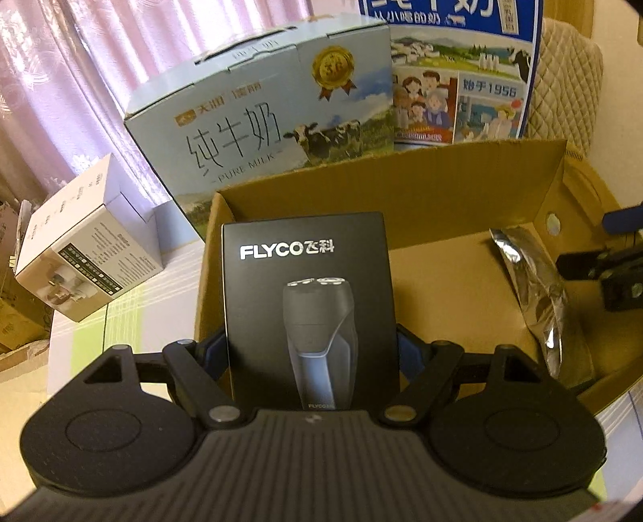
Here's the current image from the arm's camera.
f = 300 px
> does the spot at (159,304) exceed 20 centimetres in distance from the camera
yep
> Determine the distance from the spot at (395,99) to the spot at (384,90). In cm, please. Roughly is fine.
8 centimetres
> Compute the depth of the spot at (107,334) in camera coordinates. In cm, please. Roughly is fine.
32 centimetres
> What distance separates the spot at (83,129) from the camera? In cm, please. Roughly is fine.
91 centimetres
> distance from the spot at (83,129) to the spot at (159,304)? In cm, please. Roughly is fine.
115 centimetres
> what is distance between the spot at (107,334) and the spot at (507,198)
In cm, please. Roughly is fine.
50 centimetres
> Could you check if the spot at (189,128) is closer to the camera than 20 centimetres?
nope
